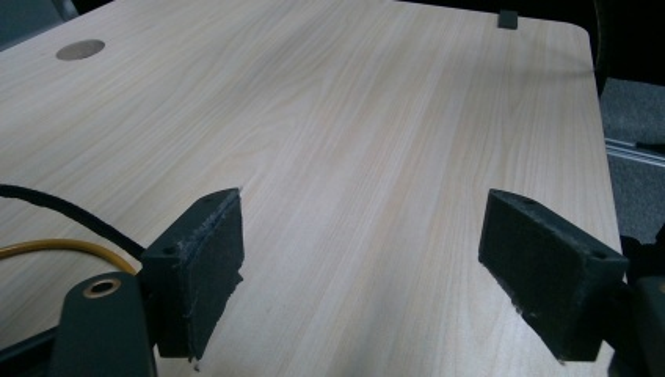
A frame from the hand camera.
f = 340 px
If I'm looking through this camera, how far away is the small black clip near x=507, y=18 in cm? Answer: 41 centimeters
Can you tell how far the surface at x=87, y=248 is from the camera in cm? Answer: 20 centimeters
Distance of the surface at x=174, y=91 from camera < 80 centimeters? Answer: Yes
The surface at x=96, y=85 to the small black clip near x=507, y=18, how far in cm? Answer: 46 centimeters
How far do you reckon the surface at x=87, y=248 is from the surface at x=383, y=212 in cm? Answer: 18 centimeters
